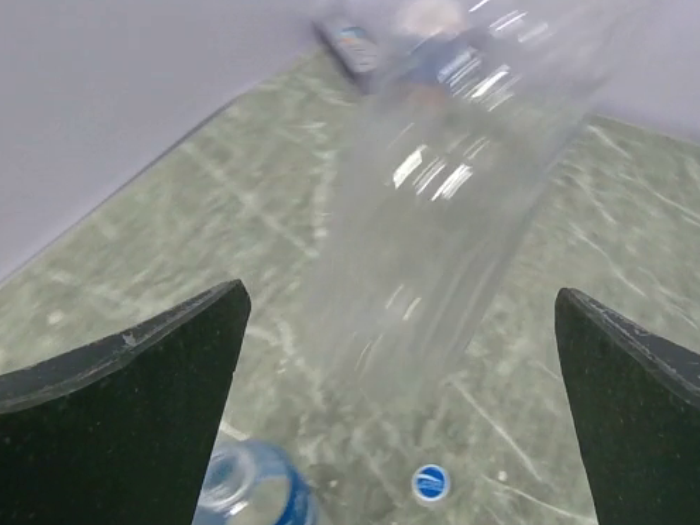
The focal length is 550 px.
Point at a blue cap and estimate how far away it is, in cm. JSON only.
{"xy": [429, 480], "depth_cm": 46.1}
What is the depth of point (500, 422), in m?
0.494
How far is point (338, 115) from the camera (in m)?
0.798
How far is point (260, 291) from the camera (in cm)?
59.7
